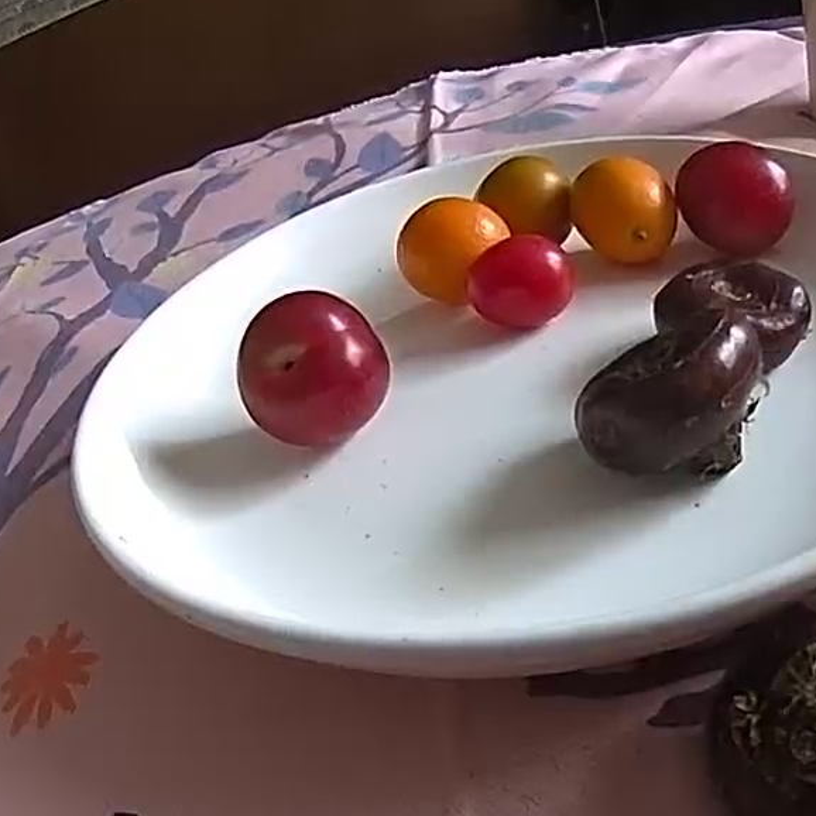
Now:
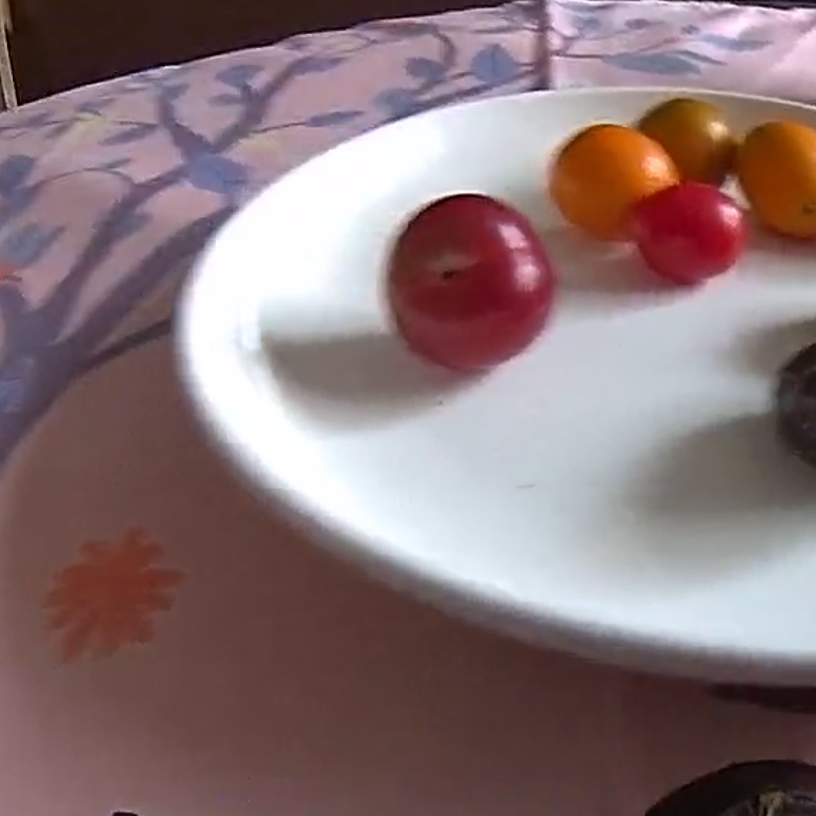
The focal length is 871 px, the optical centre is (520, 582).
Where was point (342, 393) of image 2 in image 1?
[219, 483]
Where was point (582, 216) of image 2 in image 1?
[429, 286]
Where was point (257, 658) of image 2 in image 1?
[158, 714]
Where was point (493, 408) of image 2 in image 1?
[346, 474]
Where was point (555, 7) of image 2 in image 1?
[441, 84]
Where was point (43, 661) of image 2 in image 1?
out of view
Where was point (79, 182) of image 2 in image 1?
[20, 325]
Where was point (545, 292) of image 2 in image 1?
[375, 364]
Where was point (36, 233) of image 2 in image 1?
out of view
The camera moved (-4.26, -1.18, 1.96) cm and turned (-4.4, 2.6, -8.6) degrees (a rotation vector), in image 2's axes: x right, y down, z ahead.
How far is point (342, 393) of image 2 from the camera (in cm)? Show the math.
Match in image 1: (219, 483)
Lens distortion: too large to triangulate
Depth ≈ 19.6 cm
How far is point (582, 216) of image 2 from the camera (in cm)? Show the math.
Match in image 1: (429, 286)
Lens distortion: too large to triangulate
Depth ≈ 23.6 cm
